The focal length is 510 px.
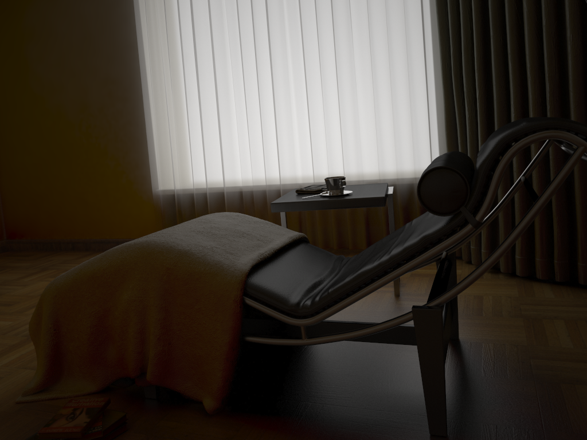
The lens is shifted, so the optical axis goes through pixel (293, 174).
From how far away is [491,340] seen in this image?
6.07 ft

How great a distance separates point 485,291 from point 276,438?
55.0 inches

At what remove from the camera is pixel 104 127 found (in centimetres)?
399

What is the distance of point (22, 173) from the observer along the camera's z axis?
4.35 meters

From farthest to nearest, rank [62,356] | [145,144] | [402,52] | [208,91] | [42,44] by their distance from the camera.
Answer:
[42,44]
[145,144]
[208,91]
[402,52]
[62,356]

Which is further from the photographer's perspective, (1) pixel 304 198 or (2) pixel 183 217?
(2) pixel 183 217

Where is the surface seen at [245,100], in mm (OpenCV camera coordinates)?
(-331, -506, 3464)

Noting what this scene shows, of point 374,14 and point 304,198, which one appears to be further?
point 374,14

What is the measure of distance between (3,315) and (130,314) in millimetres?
1479

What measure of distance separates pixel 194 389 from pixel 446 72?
2.14 metres

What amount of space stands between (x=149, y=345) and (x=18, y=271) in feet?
8.41

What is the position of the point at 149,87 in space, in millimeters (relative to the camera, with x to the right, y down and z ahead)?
(-1057, -634, 3711)

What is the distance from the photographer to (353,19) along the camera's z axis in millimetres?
3145

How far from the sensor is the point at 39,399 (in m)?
1.68

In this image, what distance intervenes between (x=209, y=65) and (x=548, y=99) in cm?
217

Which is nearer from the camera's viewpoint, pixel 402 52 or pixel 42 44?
pixel 402 52

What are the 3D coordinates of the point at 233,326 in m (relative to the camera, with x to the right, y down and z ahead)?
(-0.18, 0.45, 1.48)

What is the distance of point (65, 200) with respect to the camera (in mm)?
4218

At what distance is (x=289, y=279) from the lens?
1.62m

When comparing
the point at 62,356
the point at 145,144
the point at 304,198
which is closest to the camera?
the point at 62,356

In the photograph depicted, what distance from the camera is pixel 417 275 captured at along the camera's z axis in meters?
2.71

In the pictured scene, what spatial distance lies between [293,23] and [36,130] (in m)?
2.44

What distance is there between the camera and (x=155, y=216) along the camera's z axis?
382 cm
